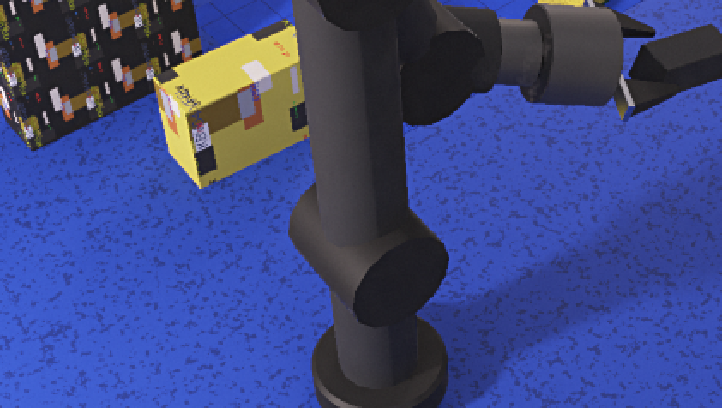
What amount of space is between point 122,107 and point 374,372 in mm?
485

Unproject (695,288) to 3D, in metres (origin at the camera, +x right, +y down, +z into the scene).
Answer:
(0.308, 0.078, 1.411)

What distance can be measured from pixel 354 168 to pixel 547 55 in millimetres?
217

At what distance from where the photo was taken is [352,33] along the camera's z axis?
103.7 centimetres

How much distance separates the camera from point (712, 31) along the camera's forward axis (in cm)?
132.2

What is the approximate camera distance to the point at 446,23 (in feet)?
3.931

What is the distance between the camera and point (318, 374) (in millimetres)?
1329

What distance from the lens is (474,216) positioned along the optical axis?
4.900 ft

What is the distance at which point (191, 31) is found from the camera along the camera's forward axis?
1629 millimetres

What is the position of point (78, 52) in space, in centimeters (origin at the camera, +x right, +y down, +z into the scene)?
(-27.5, -14.8, 155.7)

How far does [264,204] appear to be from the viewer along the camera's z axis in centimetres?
152.4

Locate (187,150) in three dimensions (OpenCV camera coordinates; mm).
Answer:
(-166, -52, 1520)

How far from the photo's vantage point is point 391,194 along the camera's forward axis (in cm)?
115.7

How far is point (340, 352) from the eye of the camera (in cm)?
131.1
